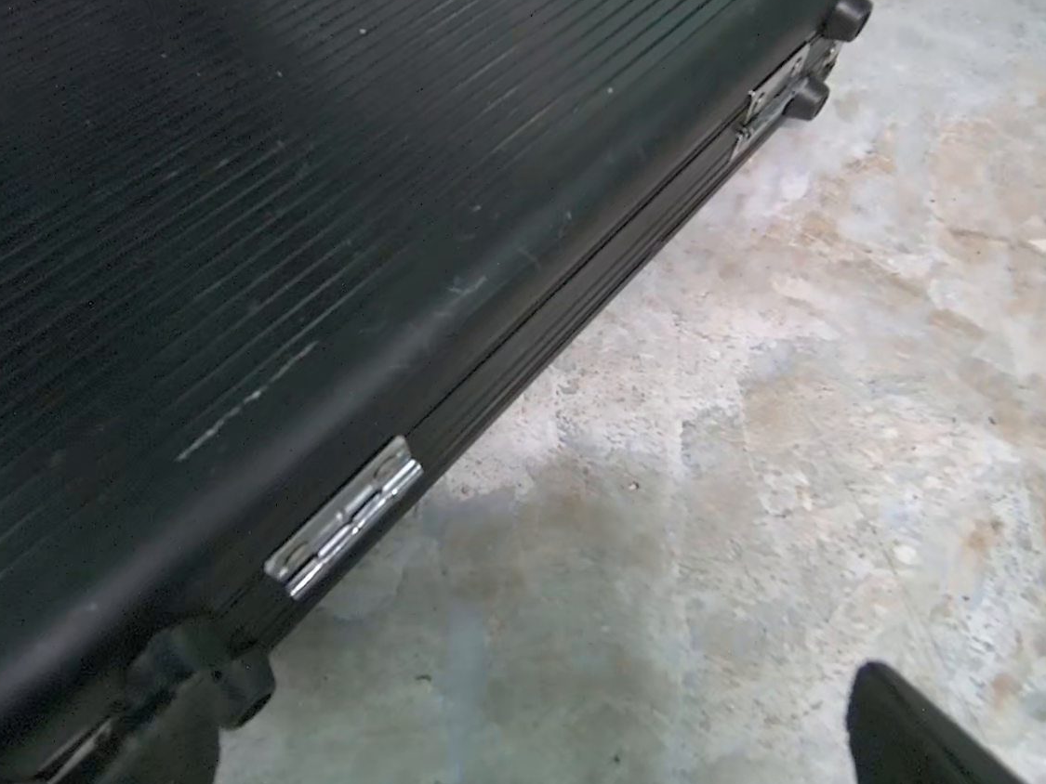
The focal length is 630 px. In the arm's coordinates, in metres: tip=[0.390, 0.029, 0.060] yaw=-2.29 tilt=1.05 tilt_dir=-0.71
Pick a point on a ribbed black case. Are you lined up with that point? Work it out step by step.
Ribbed black case: pixel (154, 188)
Going straight down, the gripper lands at: (533, 713)
Offset right in the picture ~ -0.083 m
Offset up in the picture ~ 0.091 m
Picture right, in the arm's axes = (cos(yaw), sin(yaw)) = (cos(-2.29), sin(-2.29)) = (-0.659, -0.752)
Picture up, in the arm's axes = (-sin(yaw), cos(yaw)) = (0.752, -0.659)
Move = offset right * picture right + offset up * picture up = -0.083 * (-0.659, -0.752) + 0.091 * (0.752, -0.659) = (0.123, 0.002) m
New position = tip + move = (0.390, 0.029) + (0.123, 0.002) = (0.513, 0.031) m
Length of the move = sqrt(0.123**2 + 0.002**2) = 0.123 m
Lined up (within 0.02 m)? 0.123 >= 0.02, so no
